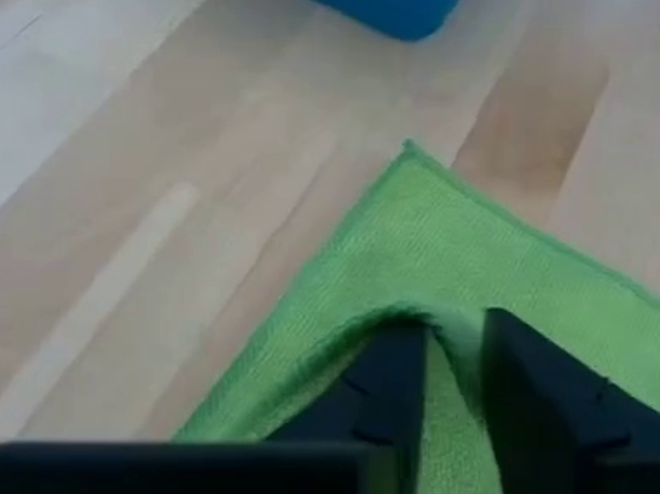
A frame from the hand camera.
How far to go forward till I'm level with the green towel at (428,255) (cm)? 11.1 cm
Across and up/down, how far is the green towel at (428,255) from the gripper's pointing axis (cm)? left 0.1 cm, then down 2.6 cm
